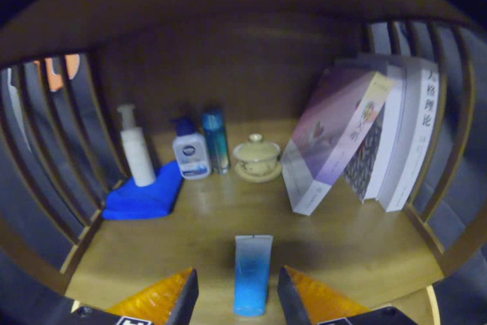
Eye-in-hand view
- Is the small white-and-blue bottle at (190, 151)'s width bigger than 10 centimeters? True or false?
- False.
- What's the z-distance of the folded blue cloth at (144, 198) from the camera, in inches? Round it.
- Looks like 13 inches.
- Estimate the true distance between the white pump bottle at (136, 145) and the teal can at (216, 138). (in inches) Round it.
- It's about 6 inches.
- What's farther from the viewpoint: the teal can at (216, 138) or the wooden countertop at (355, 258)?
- The teal can is farther.
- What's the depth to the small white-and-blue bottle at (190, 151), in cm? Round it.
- Roughly 36 centimeters from the viewpoint.
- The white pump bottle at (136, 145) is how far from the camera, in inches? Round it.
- Roughly 14 inches from the viewpoint.
